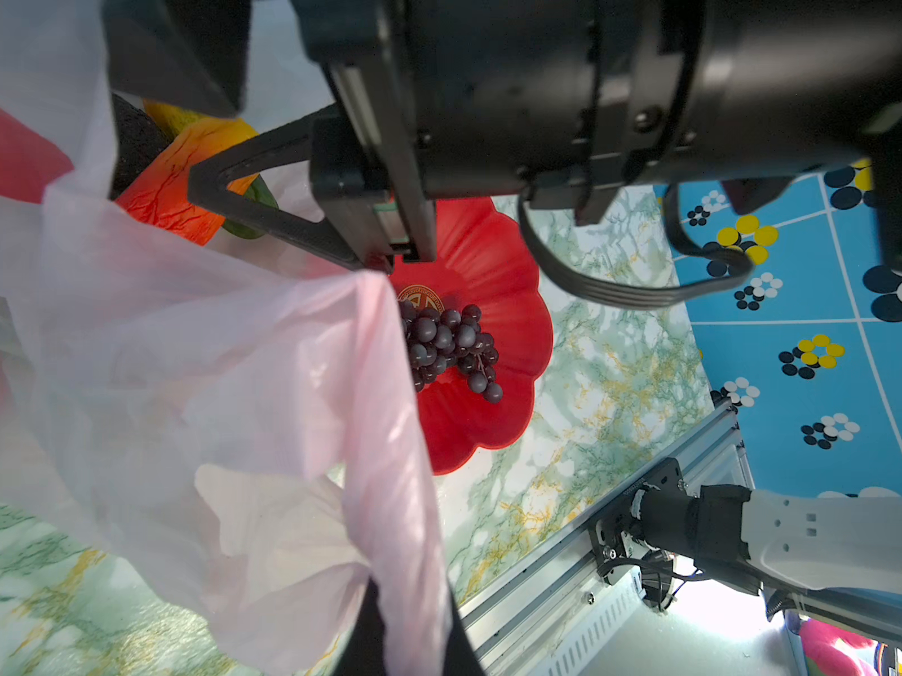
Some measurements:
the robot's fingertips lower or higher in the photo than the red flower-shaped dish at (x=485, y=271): lower
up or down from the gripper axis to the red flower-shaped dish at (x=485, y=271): down
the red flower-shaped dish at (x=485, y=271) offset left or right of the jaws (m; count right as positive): 0.091
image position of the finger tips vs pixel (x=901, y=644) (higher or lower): higher
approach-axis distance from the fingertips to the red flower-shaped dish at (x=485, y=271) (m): 0.318
